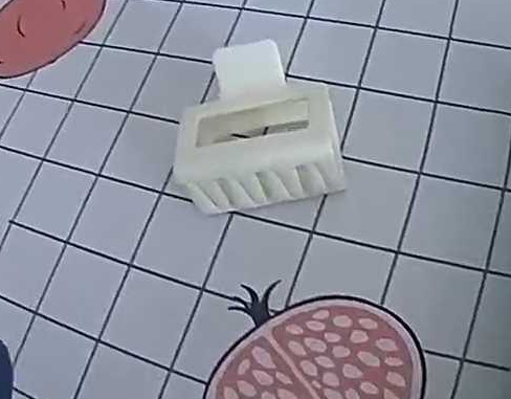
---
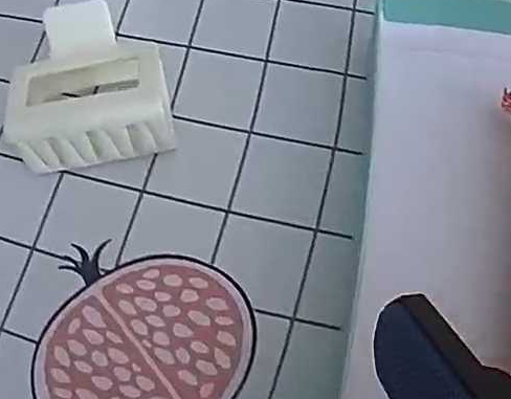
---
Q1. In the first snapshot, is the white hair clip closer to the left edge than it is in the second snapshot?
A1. no

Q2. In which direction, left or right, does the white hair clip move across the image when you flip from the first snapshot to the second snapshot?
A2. left

